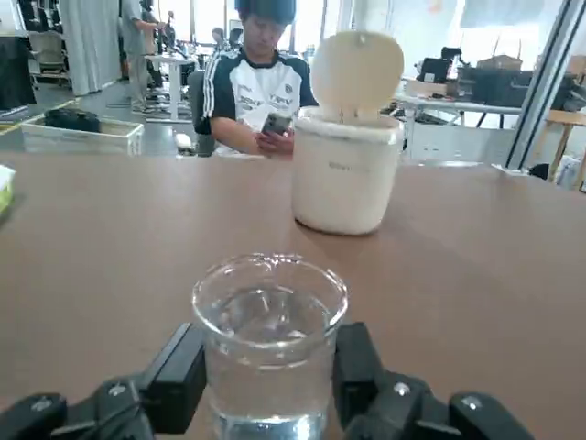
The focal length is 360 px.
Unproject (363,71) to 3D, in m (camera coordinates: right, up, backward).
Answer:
(0.084, 0.190, -0.442)

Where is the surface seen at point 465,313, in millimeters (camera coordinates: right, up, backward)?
(159, -84, -329)

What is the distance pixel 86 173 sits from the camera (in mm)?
559

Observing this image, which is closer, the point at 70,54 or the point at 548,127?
the point at 548,127

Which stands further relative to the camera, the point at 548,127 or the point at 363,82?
the point at 548,127

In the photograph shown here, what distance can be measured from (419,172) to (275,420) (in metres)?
0.701

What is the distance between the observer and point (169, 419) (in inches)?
4.27

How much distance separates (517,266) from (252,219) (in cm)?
33.0

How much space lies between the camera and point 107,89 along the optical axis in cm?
610.0

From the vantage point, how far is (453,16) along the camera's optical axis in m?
4.520

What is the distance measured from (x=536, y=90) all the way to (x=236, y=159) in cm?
64.2

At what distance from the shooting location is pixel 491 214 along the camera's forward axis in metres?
0.563

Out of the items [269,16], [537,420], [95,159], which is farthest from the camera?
[269,16]

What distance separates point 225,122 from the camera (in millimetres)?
1263

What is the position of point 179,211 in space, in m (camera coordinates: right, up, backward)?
(-0.153, 0.017, -0.468)

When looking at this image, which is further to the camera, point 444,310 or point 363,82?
point 363,82

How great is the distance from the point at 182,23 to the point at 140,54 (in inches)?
32.44

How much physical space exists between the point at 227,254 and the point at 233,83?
43.82 inches

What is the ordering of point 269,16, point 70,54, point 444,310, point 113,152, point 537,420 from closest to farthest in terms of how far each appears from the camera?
point 537,420
point 444,310
point 269,16
point 113,152
point 70,54

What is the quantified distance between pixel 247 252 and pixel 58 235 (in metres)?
0.210

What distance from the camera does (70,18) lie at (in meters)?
5.044

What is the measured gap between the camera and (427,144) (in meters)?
2.557

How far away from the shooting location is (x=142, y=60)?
4444 millimetres
